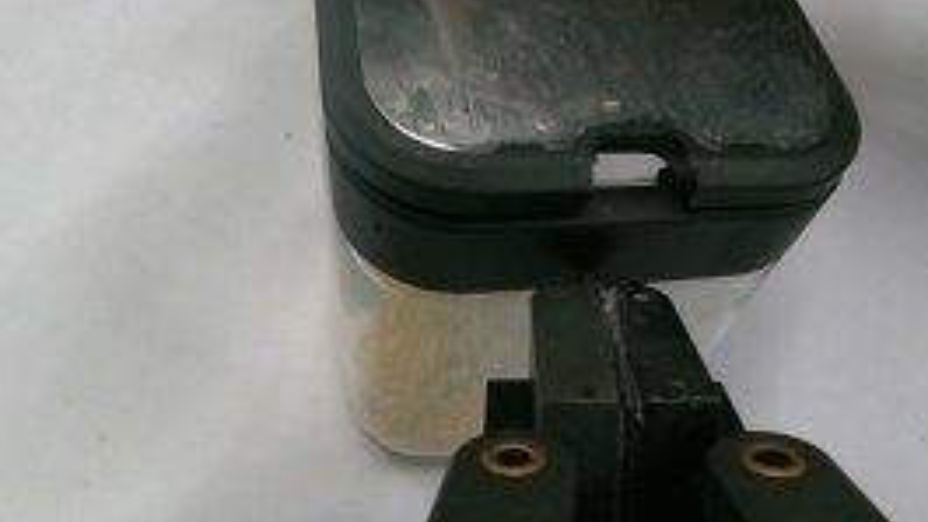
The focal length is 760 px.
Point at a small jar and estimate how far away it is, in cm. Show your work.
Position in the image: (572, 43)
Endpoints: (330, 186), (857, 145)
Apparent size = sqrt((857 - 330)**2 + (186 - 145)**2) = 529 px
Real size ~ 7.2 cm
Depth = focal length * real size / apparent size = 760 * 7.2 / 529 = 10.3 cm
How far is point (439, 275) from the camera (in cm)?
10.6
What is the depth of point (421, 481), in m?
0.158
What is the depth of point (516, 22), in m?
0.107
